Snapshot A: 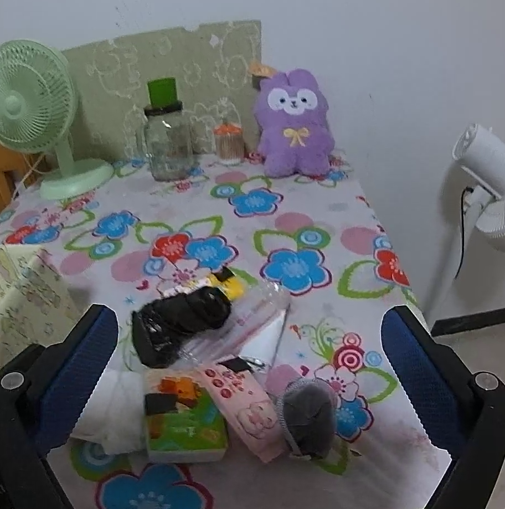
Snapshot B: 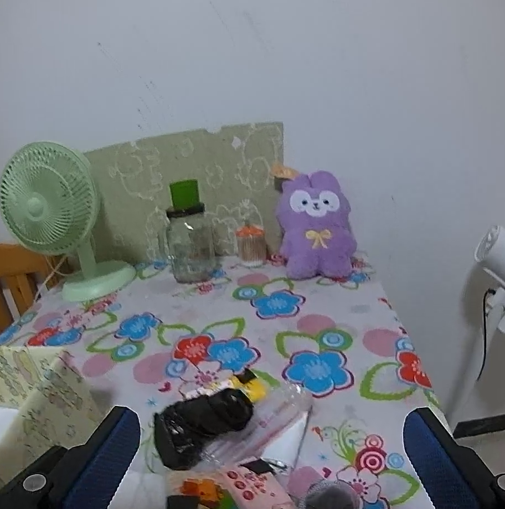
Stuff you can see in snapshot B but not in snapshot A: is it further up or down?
up
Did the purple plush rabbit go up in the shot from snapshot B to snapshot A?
yes
